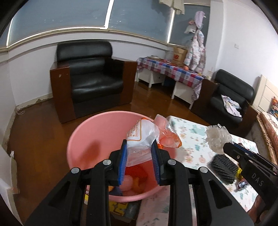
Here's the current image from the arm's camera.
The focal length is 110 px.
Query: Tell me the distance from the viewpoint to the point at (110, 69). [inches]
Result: 46.9 inches
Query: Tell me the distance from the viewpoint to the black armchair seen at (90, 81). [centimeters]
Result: 94.5 centimeters
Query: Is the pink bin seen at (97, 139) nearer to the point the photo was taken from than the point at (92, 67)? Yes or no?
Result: yes
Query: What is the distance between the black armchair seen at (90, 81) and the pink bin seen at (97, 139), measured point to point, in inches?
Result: 33.8 inches
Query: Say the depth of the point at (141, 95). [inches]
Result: 66.3 inches
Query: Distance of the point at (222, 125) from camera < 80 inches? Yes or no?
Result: yes
